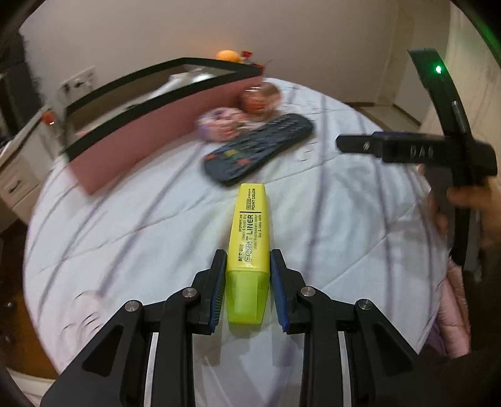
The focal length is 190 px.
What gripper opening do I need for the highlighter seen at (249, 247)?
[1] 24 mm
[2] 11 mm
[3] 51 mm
1

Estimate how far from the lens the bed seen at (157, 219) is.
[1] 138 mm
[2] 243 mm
1

